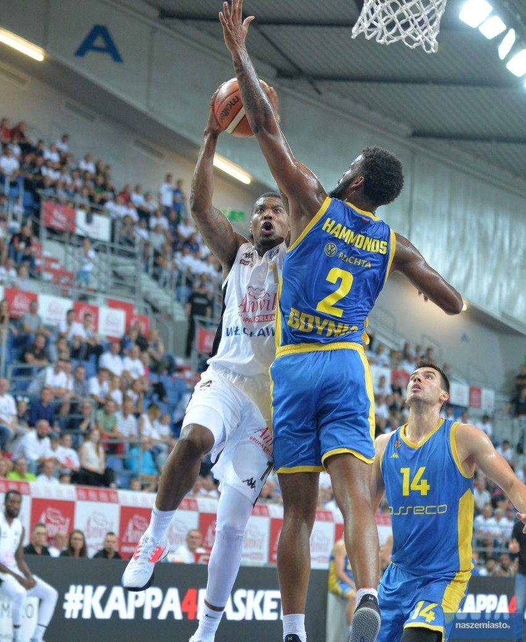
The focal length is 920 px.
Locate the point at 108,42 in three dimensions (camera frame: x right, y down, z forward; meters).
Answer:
(-3.87, -6.99, 23.06)

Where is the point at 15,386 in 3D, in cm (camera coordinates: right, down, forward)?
(-386, 103, 1433)

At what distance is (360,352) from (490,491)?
18272 mm

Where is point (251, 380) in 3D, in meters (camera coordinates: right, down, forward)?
(-0.07, 0.35, 5.37)

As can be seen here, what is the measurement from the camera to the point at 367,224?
4887 mm

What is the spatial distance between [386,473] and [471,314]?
957 inches

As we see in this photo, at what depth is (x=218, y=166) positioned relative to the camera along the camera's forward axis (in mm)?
25266

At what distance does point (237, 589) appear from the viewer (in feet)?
31.1

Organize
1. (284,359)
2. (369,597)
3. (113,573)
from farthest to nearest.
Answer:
1. (113,573)
2. (284,359)
3. (369,597)

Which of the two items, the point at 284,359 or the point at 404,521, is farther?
the point at 404,521

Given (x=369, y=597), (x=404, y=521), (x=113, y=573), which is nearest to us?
(x=369, y=597)

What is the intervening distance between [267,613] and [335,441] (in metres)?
5.58

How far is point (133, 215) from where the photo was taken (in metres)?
21.0

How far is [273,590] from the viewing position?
32.2 feet

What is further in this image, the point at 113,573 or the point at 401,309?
the point at 401,309

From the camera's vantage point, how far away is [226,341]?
5500mm

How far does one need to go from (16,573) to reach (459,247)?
73.2ft

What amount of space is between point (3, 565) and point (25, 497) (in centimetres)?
235

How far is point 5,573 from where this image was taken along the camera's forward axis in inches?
337

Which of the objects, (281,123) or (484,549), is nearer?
(484,549)

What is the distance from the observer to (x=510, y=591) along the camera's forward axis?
1112 centimetres

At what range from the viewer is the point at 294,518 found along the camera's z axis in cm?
481

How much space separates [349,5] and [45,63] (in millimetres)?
7415
